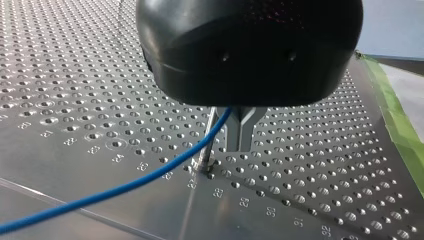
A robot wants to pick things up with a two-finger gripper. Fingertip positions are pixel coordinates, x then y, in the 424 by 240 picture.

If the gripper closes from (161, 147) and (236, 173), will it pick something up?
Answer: Yes

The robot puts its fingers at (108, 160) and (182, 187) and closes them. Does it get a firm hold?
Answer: No

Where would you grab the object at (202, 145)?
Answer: [[166, 157], [217, 147]]

